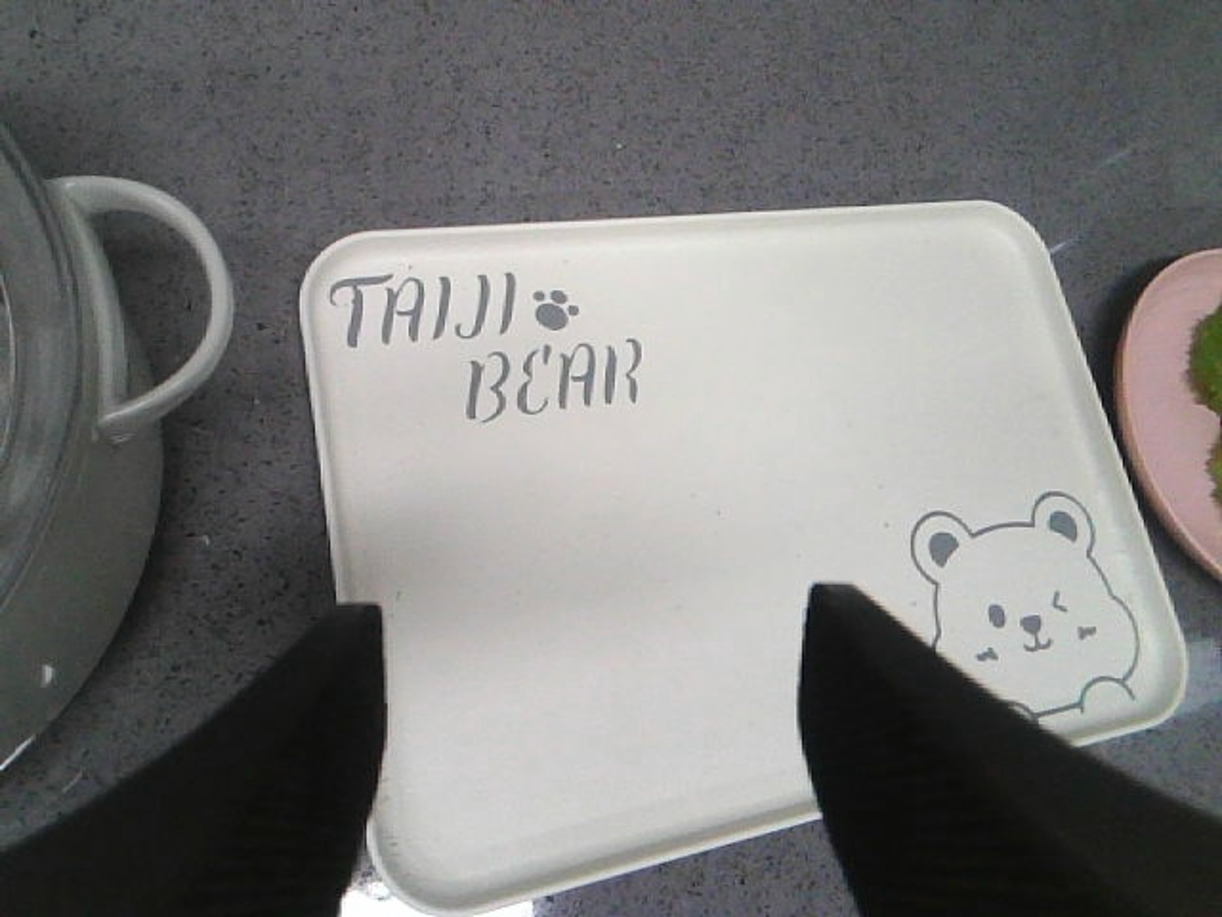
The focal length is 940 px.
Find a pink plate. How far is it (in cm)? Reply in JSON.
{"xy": [1169, 430], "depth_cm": 48.7}
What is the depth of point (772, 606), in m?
0.401
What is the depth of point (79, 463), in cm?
23.2
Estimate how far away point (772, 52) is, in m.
0.496
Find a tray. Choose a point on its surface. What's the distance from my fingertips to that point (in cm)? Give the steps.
Where the fingertips would meet: pixel (587, 652), depth ≈ 12.0 cm
Tray: pixel (604, 438), depth ≈ 40.3 cm
Forward = object depth - fingertip depth = 40.3 - 12.0 = 28.3 cm
Right of the fingertips ≈ 0.8 cm
Down from the fingertips ≈ -2.1 cm
Distance = sqrt(forward^2 + right^2 + down^2) = sqrt(28.3^2 + 0.8^2 + (-2.1)^2) = 28.4 cm
